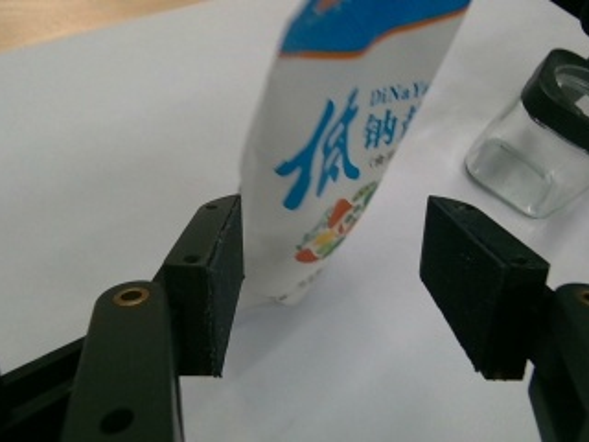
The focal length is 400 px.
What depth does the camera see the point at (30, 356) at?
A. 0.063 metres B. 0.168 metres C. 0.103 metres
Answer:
B.
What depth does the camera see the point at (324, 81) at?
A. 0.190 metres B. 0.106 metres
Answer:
B.
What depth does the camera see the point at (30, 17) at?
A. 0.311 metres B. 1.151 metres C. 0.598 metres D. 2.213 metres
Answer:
A.
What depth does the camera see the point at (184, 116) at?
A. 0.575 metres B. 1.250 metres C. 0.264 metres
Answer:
C.
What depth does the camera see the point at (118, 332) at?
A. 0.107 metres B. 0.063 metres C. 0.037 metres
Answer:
B.
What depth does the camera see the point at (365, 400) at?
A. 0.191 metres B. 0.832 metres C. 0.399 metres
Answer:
A.
